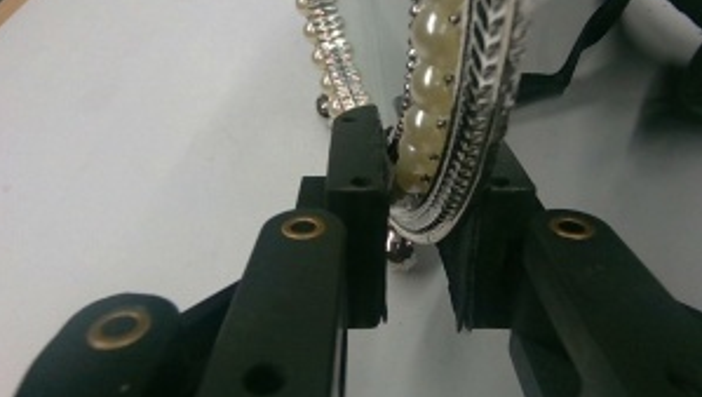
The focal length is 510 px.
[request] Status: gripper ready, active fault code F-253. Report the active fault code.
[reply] F-253
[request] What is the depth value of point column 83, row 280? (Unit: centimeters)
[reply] ~17.7 cm.
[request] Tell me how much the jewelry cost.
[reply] I can't tell its price from the photo.
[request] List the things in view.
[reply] Black gripper, beaded silver-toned jewelry, black strap, pale surface
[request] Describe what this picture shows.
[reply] A black gripper is positioned around silver-toned jewelry with pearl-like beads, above a pale surface.
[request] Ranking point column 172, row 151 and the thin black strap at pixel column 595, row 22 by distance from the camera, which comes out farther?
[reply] Point column 172, row 151.
